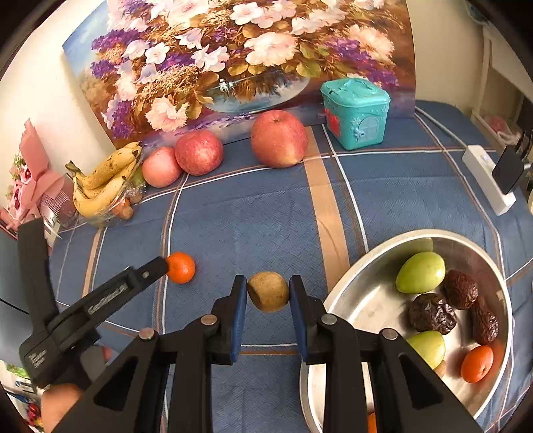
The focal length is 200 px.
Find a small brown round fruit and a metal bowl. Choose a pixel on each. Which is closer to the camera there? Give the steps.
Small brown round fruit: at (268, 290), depth ≈ 10.7 cm
Metal bowl: at (363, 296), depth ≈ 15.9 cm
Comparison: 10.7 < 15.9
Closer to the camera: small brown round fruit
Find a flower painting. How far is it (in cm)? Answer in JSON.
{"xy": [253, 57], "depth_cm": 21.1}
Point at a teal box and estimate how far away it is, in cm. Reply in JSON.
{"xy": [355, 112], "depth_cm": 19.5}
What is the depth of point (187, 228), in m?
0.252
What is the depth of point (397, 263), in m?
0.155
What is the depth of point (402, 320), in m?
0.142
